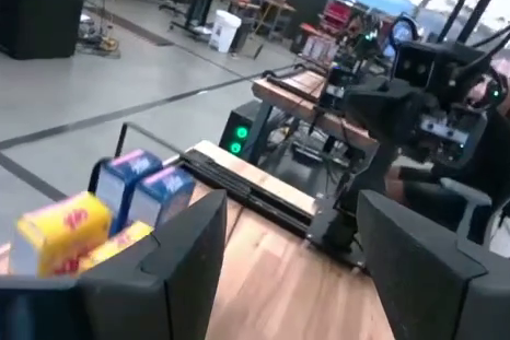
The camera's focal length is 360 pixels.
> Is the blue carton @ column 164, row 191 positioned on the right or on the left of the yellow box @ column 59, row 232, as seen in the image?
Right.
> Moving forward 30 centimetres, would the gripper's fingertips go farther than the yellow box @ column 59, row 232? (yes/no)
Yes.
